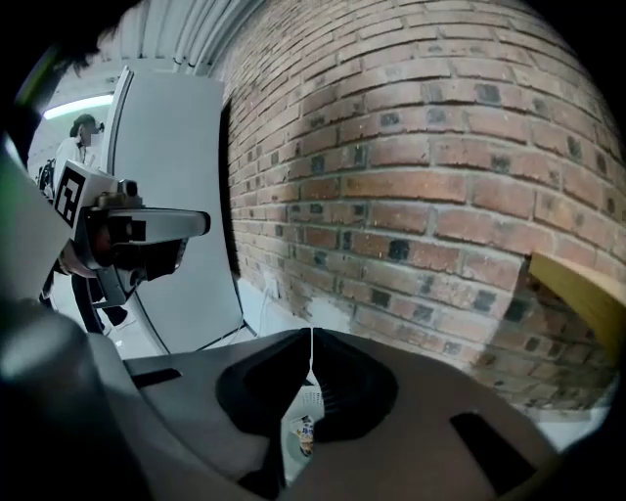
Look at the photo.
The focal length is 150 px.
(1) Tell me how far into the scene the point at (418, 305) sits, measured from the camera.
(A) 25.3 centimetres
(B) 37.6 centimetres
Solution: A
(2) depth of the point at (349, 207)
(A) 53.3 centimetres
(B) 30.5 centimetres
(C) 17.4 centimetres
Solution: B
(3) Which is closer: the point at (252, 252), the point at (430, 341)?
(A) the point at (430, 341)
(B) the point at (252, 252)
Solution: A
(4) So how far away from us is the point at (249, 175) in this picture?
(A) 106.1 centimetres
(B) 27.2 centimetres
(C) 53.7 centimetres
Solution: C
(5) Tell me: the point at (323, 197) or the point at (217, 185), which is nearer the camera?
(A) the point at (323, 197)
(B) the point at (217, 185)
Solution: A
